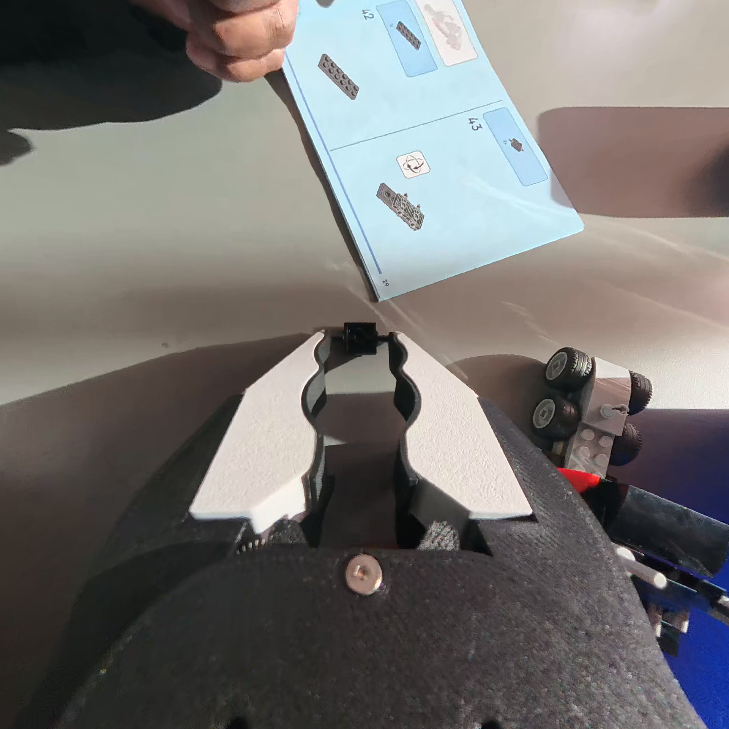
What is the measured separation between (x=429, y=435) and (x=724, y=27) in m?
0.365

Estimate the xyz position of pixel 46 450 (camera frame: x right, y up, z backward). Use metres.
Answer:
(-0.145, -0.039, -0.140)

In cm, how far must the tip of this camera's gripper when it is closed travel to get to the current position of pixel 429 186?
9.8

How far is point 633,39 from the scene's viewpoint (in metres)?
0.206

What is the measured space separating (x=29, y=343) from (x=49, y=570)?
0.104 meters

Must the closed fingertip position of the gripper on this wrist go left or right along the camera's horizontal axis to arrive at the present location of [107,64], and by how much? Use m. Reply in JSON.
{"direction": "left", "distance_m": 0.154}

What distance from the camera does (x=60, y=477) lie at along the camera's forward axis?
0.138m

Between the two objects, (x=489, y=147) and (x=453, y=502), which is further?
(x=489, y=147)

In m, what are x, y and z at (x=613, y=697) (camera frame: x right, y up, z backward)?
(0.032, -0.043, -0.040)

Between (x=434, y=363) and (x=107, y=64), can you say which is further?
(x=107, y=64)

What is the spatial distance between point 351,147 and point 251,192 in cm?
6.4

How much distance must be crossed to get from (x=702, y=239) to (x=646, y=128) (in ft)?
0.260

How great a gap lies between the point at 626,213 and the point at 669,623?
0.197 meters

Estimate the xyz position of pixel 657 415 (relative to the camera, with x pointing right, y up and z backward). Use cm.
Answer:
(14.8, -2.6, -15.5)

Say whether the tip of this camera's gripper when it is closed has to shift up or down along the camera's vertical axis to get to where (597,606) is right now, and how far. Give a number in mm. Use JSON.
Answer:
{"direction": "down", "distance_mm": 55}

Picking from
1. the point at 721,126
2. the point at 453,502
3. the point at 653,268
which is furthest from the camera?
the point at 721,126

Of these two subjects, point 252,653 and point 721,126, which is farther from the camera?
point 721,126

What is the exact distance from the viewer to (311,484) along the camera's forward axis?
7.1 centimetres

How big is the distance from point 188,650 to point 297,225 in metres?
0.172

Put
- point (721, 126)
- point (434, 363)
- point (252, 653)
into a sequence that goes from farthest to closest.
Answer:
1. point (721, 126)
2. point (434, 363)
3. point (252, 653)

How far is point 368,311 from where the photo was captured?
160 millimetres

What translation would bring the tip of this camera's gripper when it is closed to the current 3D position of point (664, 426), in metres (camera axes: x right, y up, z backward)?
(0.152, -0.046, -0.001)

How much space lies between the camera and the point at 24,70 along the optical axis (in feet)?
0.595

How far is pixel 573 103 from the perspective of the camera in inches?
7.61

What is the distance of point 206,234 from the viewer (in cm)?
16.5

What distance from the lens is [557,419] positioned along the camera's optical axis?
133 mm

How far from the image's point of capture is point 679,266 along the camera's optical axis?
6.80 inches
